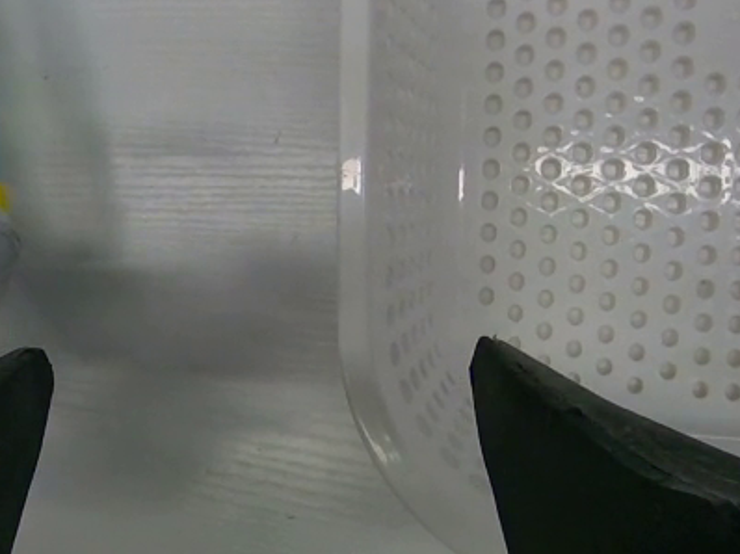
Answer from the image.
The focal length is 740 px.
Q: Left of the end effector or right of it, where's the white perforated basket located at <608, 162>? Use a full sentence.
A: Relative to my fingers, the white perforated basket located at <608, 162> is on my right.
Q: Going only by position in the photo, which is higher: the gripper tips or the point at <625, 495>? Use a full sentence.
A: In the photo, the gripper tips appear higher than the point at <625, 495>.
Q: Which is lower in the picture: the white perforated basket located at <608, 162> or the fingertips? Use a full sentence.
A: The fingertips are lower in the picture.
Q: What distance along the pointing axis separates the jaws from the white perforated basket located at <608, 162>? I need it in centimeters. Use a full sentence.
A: Looking down the gripper's axis, the fingertips are behind the white perforated basket located at <608, 162> by 12.2 centimeters.
